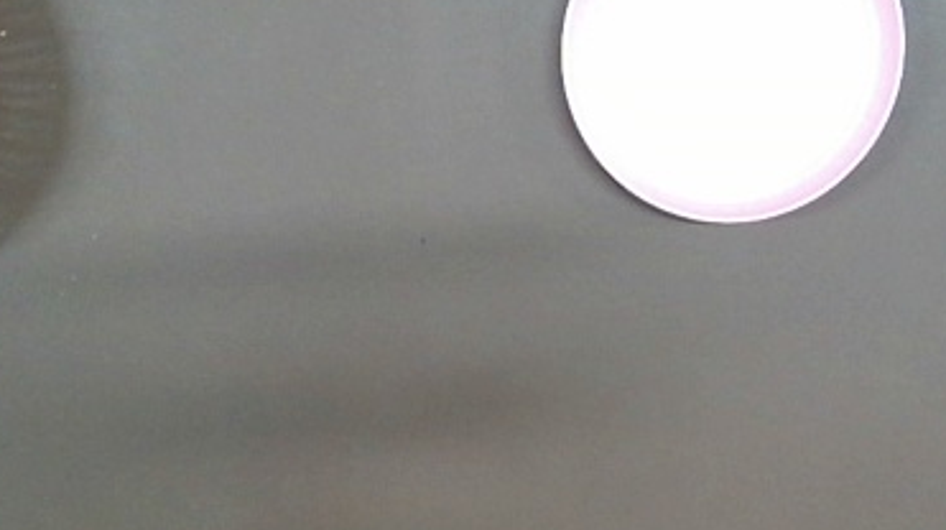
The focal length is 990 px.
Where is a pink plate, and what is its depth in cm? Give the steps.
Location: (735, 11)
Edge pixels: (562, 47), (903, 47)
Size in the image = 903 - 562 = 341 px
True size ≈ 19.8 cm
Distance from the camera = focal length · true size / size in the image = 990 · 19.8 / 341 = 57.5 cm
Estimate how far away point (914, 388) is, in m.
0.63
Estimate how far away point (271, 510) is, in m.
0.67
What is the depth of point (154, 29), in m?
0.60
